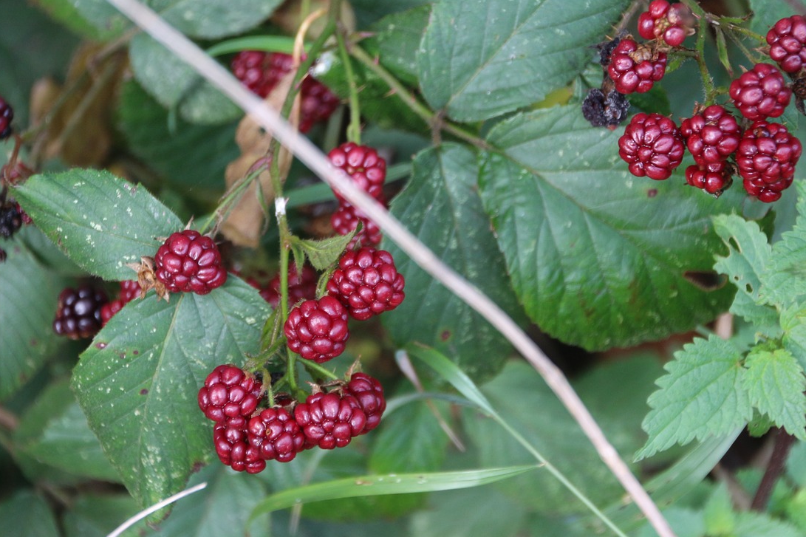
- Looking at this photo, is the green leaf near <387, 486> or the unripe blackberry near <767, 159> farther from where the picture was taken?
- My answer is the green leaf.
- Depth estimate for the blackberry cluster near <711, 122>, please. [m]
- Looks like 0.223 m.
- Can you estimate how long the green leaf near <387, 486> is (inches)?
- My estimate is 3.1 in.
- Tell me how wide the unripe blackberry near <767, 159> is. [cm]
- It's about 1.5 cm across.
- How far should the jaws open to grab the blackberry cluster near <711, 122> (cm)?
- 5.2 cm wide.
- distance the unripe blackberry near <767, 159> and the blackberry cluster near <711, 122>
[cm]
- I get 1.6 cm.
